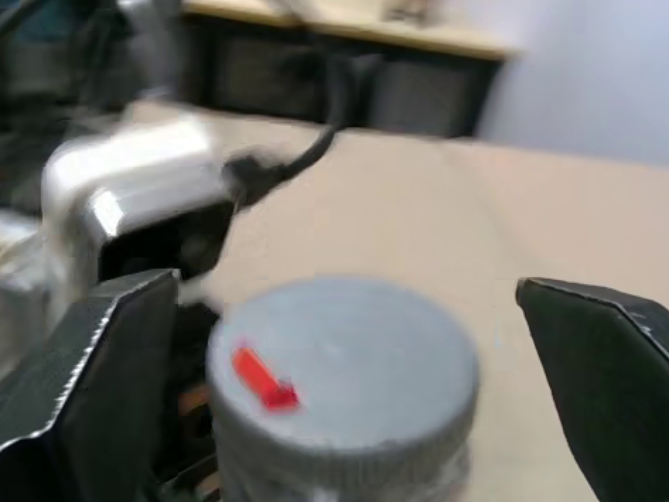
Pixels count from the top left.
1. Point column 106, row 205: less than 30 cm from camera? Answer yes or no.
yes
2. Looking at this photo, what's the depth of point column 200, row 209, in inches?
5.7 in
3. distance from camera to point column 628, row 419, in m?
0.075 m
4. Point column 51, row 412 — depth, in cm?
5.8 cm
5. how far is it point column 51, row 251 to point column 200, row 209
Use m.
0.042 m
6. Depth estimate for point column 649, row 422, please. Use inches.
2.8 in
